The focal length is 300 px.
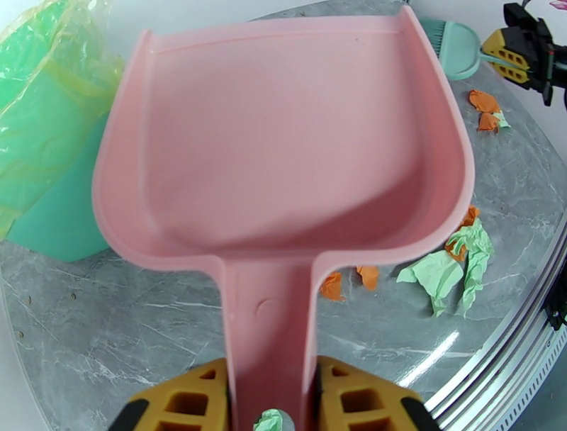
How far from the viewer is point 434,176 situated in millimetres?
102

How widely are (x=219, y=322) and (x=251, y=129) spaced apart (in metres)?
0.26

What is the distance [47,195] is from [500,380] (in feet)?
1.88

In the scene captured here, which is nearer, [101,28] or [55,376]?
[101,28]

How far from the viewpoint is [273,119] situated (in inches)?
4.69

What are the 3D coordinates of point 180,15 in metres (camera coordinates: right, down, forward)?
(-0.177, -0.377, 0.421)

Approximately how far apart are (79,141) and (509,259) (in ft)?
1.77

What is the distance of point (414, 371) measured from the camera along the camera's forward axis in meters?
0.29

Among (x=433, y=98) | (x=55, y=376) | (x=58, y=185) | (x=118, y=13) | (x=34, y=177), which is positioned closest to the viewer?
(x=433, y=98)

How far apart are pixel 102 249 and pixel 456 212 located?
1.263ft

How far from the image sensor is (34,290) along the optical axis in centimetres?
32.3

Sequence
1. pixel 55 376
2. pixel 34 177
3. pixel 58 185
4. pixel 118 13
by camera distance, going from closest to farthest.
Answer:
pixel 34 177, pixel 58 185, pixel 55 376, pixel 118 13

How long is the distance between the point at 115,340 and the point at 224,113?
1.055 feet

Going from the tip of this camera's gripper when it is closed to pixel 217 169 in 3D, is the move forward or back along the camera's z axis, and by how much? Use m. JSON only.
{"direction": "forward", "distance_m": 0.029}

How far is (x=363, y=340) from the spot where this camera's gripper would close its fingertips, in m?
0.26

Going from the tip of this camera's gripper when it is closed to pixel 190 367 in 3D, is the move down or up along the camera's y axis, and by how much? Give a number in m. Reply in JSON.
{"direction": "down", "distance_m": 0.118}

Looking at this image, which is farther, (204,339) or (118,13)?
(118,13)

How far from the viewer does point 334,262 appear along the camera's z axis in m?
0.07

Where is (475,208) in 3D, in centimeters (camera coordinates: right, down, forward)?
(28.6, -1.9, 35.8)

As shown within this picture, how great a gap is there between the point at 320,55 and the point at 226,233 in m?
0.09

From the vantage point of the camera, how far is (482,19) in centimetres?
45.2

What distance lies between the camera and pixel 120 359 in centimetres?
29.9

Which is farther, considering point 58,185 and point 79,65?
point 58,185

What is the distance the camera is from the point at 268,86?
121 mm

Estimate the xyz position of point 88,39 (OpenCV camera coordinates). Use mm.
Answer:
(-156, -150, 168)

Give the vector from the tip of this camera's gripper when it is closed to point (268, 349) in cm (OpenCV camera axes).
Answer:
(-0.5, -1.6, -2.0)

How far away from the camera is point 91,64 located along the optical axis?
7.24 inches
